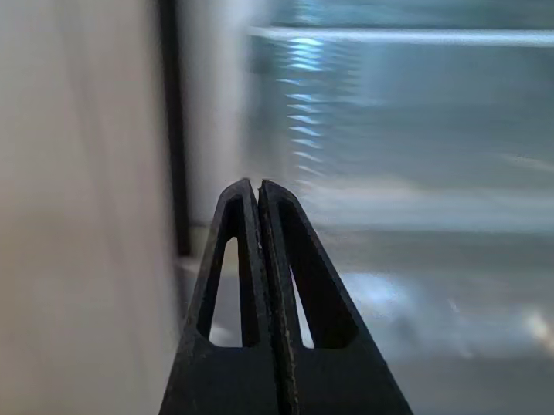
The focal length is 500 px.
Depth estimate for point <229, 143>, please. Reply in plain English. From the lens, point <229, 143> is about 20.9 inches away.
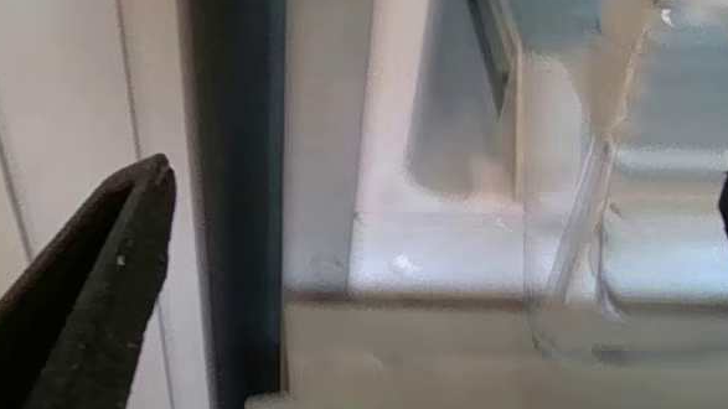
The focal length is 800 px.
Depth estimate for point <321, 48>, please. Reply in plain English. From the lens, point <321, 48> is about 10.5 inches away.
